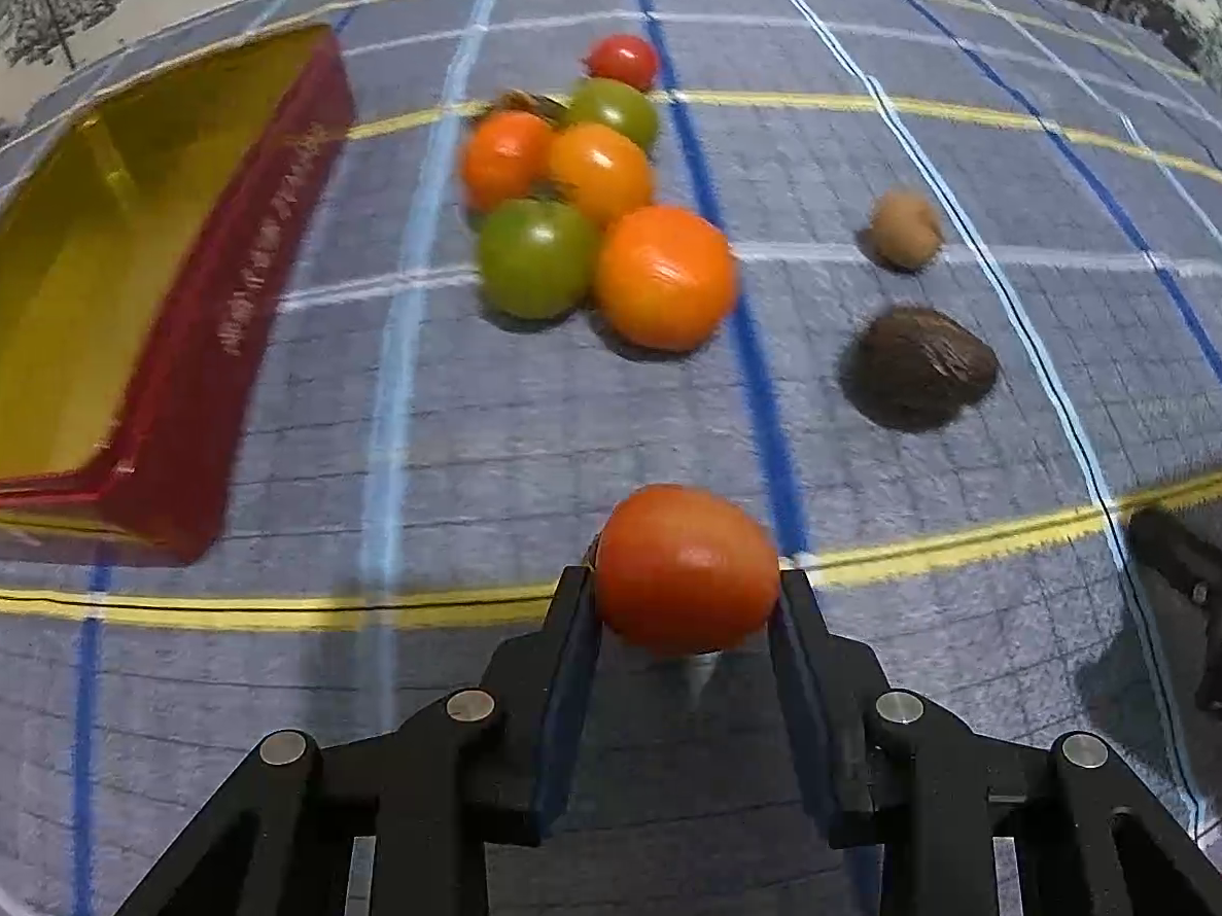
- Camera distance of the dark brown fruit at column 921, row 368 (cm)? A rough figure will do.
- 15 centimetres
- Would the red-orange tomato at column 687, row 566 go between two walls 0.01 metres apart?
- nope
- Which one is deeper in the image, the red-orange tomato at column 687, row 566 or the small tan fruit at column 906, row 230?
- the small tan fruit
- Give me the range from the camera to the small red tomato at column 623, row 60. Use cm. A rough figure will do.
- 24 centimetres
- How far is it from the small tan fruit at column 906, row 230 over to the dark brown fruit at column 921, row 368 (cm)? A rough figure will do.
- 6 centimetres
